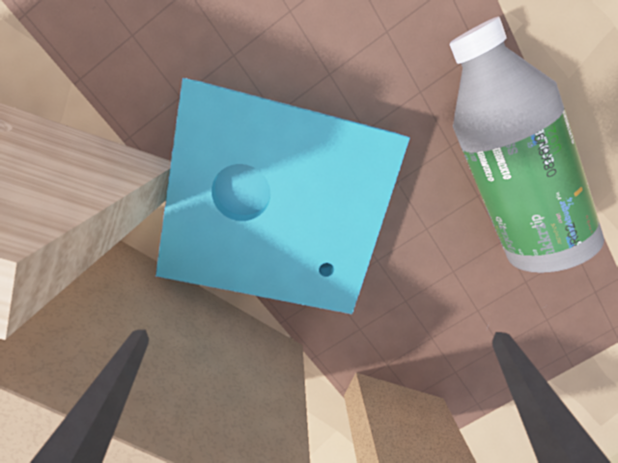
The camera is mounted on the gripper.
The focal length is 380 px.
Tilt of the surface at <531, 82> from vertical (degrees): 54 deg
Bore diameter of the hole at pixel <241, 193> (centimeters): 4.0cm
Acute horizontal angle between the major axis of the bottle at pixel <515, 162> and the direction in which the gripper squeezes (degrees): 61 deg
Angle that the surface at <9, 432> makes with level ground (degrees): 0 deg
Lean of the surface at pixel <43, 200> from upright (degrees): 0 deg
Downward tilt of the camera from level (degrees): 70 deg
